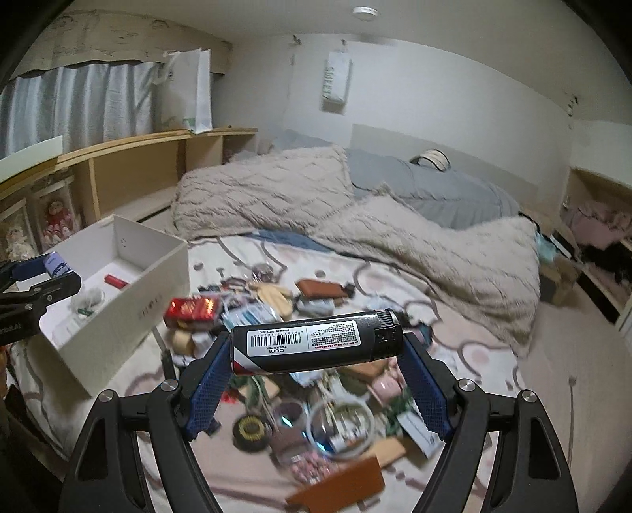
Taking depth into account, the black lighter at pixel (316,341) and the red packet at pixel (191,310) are 30.7 centimeters apart.
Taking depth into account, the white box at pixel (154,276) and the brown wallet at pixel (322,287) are 30.8 centimeters apart.
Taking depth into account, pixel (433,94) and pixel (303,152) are 79.1 centimeters apart.
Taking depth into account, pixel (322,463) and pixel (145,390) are 25.5 centimeters apart.
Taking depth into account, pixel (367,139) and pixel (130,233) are 114.3 centimeters apart.
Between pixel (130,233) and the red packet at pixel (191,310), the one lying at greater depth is pixel (130,233).
